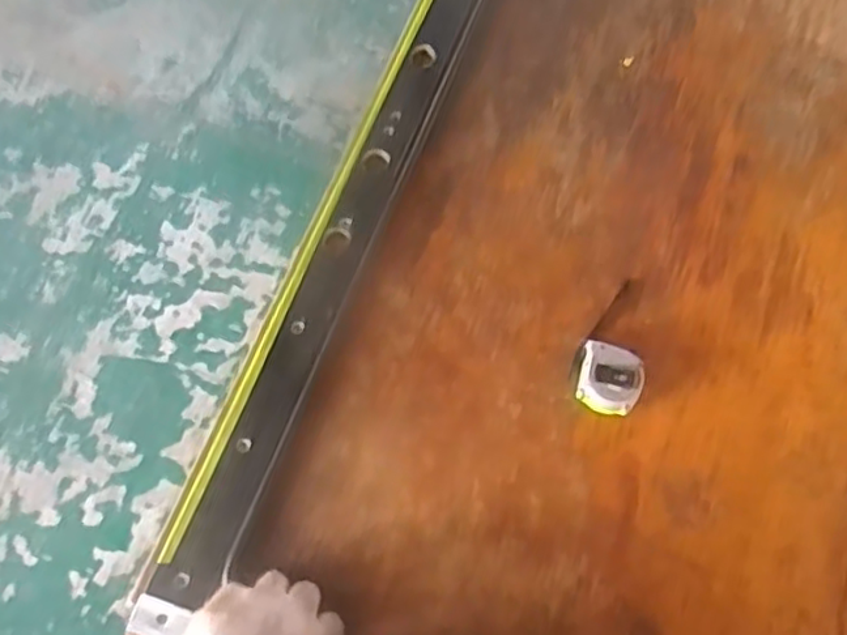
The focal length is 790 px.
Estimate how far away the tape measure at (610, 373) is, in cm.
69.6
